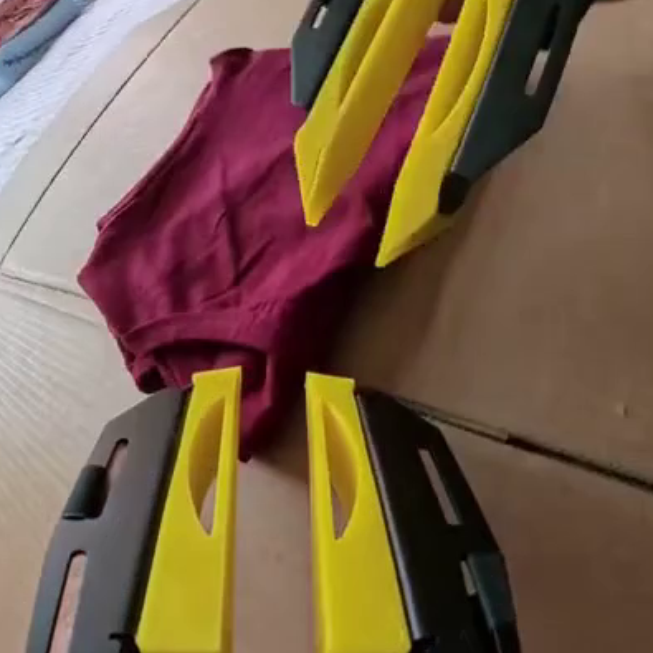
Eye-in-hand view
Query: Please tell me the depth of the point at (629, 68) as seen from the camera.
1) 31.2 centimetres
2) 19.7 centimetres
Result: 1) 31.2 centimetres
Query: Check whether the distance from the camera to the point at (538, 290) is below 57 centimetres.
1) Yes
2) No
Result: 1) Yes
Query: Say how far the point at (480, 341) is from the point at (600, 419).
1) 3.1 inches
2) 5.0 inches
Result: 1) 3.1 inches
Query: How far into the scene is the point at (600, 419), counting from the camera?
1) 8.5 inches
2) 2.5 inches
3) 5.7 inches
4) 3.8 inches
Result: 1) 8.5 inches
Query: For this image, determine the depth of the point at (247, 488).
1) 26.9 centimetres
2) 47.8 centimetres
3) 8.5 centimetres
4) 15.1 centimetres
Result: 1) 26.9 centimetres
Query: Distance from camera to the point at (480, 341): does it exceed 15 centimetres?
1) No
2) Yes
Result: 2) Yes
